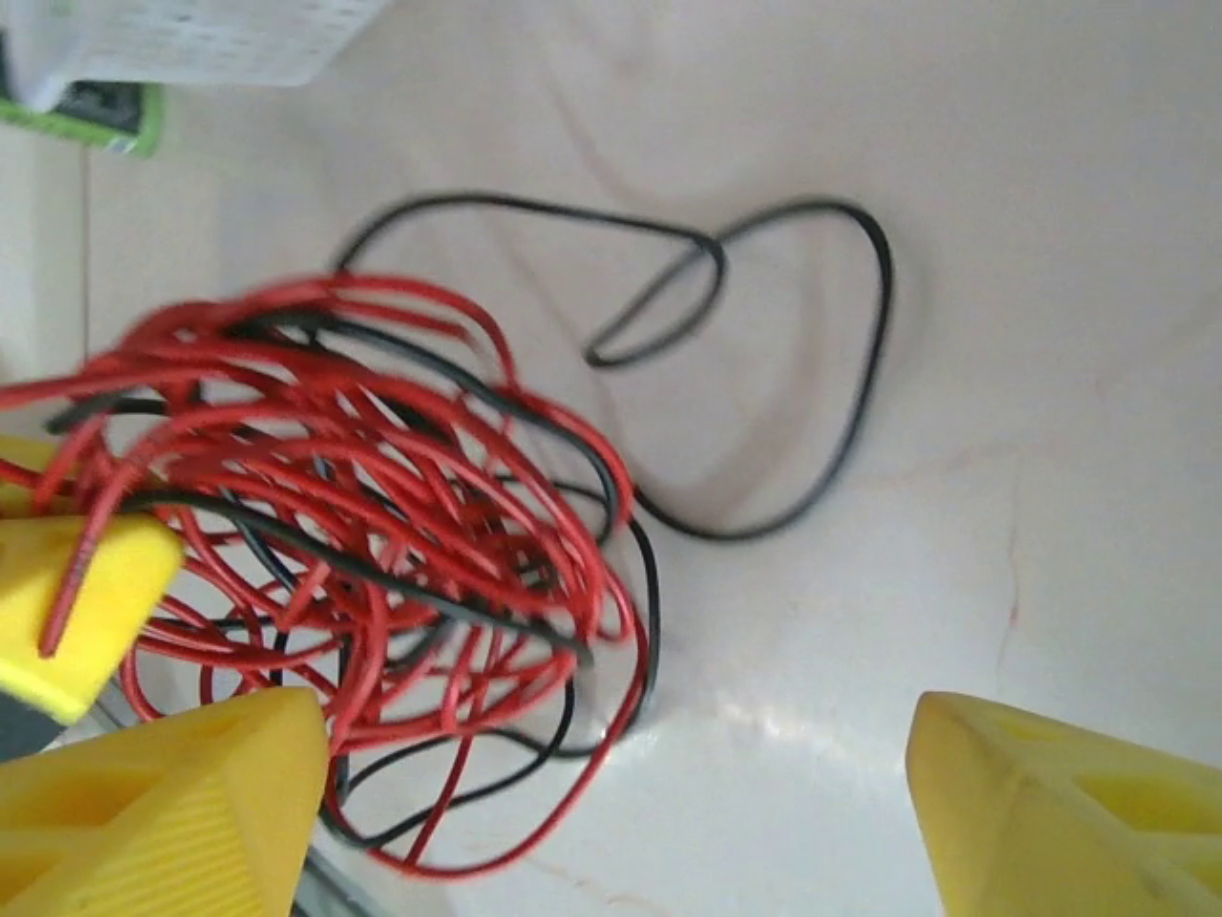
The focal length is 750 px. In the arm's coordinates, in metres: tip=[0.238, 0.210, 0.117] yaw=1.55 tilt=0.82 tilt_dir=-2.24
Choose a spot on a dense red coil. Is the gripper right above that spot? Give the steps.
Dense red coil: pixel (298, 405)
Where the gripper would land: (909, 601)
Error right in the picture: about -0.058 m
Error up in the picture: about 0.042 m
Picture right, in the arm's axes = (cos(yaw), sin(yaw)) = (cos(1.55), sin(1.55)) = (0.021, 1.000)
Picture up, in the arm's axes = (-sin(yaw), cos(yaw)) = (-1.000, 0.021)
Move = error right * picture right + error up * picture up = -0.058 * (0.021, 1.000) + 0.042 * (-1.000, 0.021) = (-0.043, -0.057) m
New position = tip + move = (0.238, 0.210) + (-0.043, -0.057) = (0.195, 0.153) m
Distance to move = sqrt((-0.043)^2 + (-0.057)^2) = 0.071 m
Lined up (within 0.02 m)? 0.071 >= 0.02, so no
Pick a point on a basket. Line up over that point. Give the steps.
Basket: pixel (239, 42)
Where the gripper would land: (909, 601)
Error right in the picture: about -0.231 m
Error up in the picture: about 0.188 m
Picture right, in the arm's axes = (cos(yaw), sin(yaw)) = (cos(1.55), sin(1.55)) = (0.021, 1.000)
Picture up, in the arm's axes = (-sin(yaw), cos(yaw)) = (-1.000, 0.021)
Move = error right * picture right + error up * picture up = -0.231 * (0.021, 1.000) + 0.188 * (-1.000, 0.021) = (-0.193, -0.227) m
New position = tip + move = (0.238, 0.210) + (-0.193, -0.227) = (0.045, -0.017) m
Distance to move = sqrt((-0.193)^2 + (-0.227)^2) = 0.298 m
Already lined up (within 0.02 m)? 0.298 >= 0.02, so no
